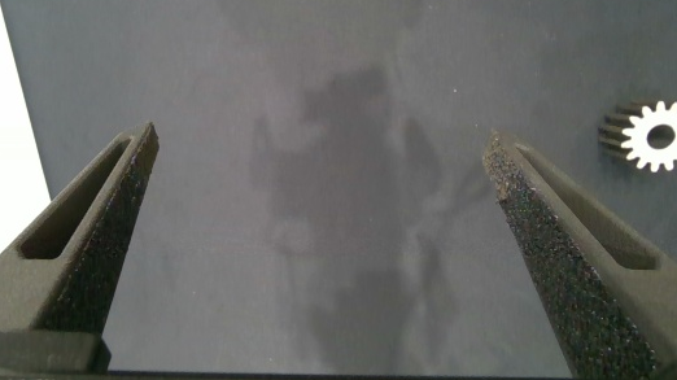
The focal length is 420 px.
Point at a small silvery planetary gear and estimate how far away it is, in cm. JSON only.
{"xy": [646, 132], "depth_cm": 25.1}
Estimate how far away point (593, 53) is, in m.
0.269
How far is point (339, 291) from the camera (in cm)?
32.7
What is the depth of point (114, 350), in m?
0.368
